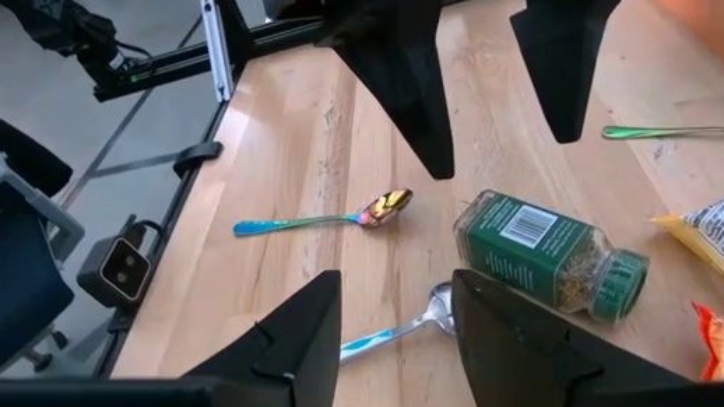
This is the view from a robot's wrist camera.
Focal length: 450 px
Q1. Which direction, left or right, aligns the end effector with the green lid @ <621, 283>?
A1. right

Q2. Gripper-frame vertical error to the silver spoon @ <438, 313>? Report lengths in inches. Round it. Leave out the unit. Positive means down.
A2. 4

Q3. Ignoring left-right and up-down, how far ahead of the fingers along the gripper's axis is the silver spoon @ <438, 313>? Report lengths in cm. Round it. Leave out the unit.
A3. 15

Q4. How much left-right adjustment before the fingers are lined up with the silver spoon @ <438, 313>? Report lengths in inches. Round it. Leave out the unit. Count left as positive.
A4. -2

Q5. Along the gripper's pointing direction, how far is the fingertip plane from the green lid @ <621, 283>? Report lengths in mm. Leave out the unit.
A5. 114

